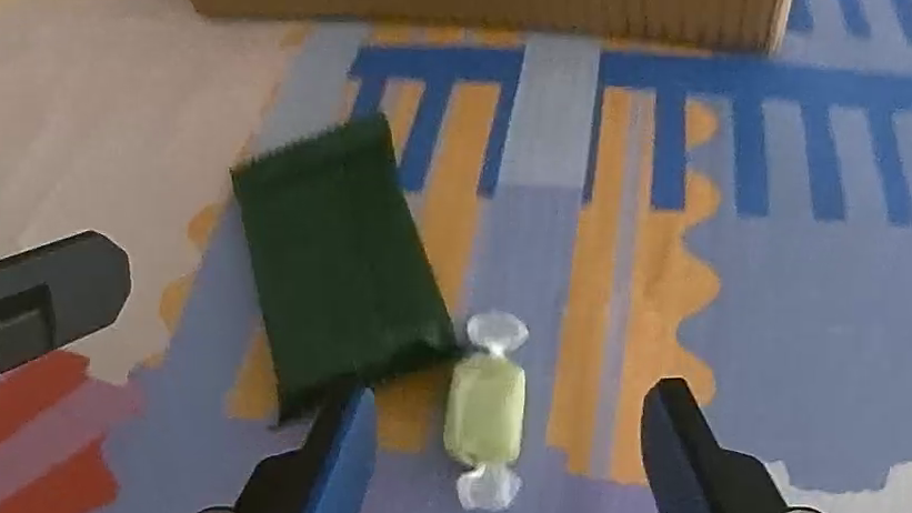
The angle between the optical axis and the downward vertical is 33 degrees.
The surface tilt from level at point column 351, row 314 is 4 degrees.
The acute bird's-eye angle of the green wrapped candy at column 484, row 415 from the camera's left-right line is 82 degrees.
